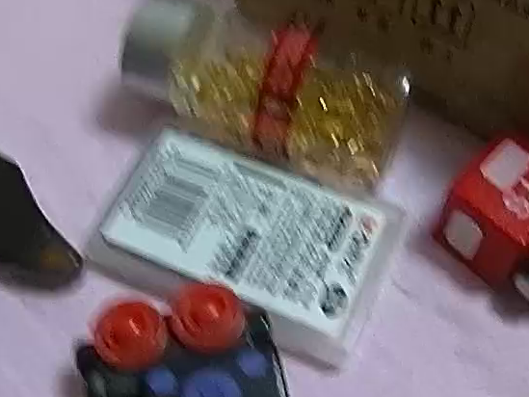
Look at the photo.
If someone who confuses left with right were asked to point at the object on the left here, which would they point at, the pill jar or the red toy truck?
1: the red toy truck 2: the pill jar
1
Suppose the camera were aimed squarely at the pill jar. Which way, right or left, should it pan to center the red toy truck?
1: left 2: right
2
